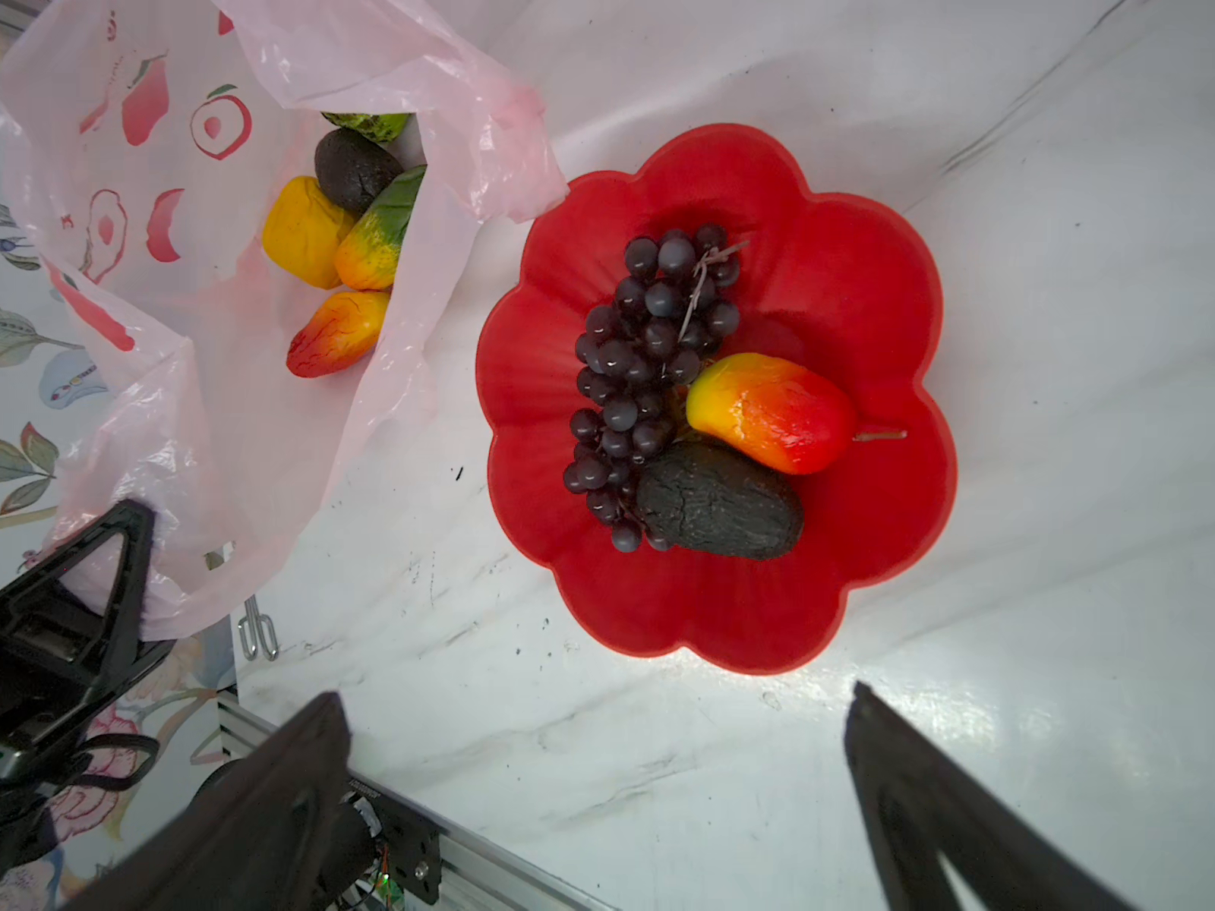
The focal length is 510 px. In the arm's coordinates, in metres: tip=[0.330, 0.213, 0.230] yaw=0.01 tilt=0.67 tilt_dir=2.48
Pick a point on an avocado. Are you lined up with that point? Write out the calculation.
Avocado: at (714, 501)
Going straight down, the gripper lands at: (774, 521)
Offset right in the image ≈ -0.028 m
Offset up in the image ≈ 0.007 m
Image right, in the arm's axes = (cos(yaw), sin(yaw)) = (cos(0.01), sin(0.01)) = (1.000, 0.010)
Image up, in the arm's axes = (-sin(yaw), cos(yaw)) = (-0.010, 1.000)
Move = offset right × image right + offset up × image up = -0.028 × (1.000, 0.010) + 0.007 × (-0.010, 1.000) = (-0.028, 0.007) m
New position = tip + move = (0.330, 0.213) + (-0.028, 0.007) = (0.302, 0.220) m
Length of the move = √((-0.028)² + 0.007²) = 0.029 m
Lined up (within 0.02 m)? 0.029 ≥ 0.02, so no
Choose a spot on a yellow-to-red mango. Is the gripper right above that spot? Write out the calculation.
Yellow-to-red mango: at (759, 403)
Going straight down, the gripper lands at: (774, 521)
Offset right in the image ≈ -0.007 m
Offset up in the image ≈ 0.052 m
Image right, in the arm's axes = (cos(yaw), sin(yaw)) = (cos(0.01), sin(0.01)) = (1.000, 0.010)
Image up, in the arm's axes = (-sin(yaw), cos(yaw)) = (-0.010, 1.000)
Move = offset right × image right + offset up × image up = -0.007 × (1.000, 0.010) + 0.052 × (-0.010, 1.000) = (-0.008, 0.052) m
New position = tip + move = (0.330, 0.213) + (-0.008, 0.052) = (0.322, 0.265) m
Length of the move = √((-0.008)² + 0.052²) = 0.053 m
Lined up (within 0.02 m)? 0.053 ≥ 0.02, so no
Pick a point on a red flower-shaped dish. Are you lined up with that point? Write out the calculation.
Red flower-shaped dish: at (835, 295)
Going straight down, the gripper lands at: (774, 521)
Offset right in the image ≈ 0.021 m
Offset up in the image ≈ 0.100 m
Image right, in the arm's axes = (cos(yaw), sin(yaw)) = (cos(0.01), sin(0.01)) = (1.000, 0.010)
Image up, in the arm's axes = (-sin(yaw), cos(yaw)) = (-0.010, 1.000)
Move = offset right × image right + offset up × image up = 0.021 × (1.000, 0.010) + 0.100 × (-0.010, 1.000) = (0.020, 0.100) m
New position = tip + move = (0.330, 0.213) + (0.020, 0.100) = (0.350, 0.313) m
Length of the move = √(0.020² + 0.100²) = 0.102 m
Lined up (within 0.02 m)? 0.102 ≥ 0.02, so no
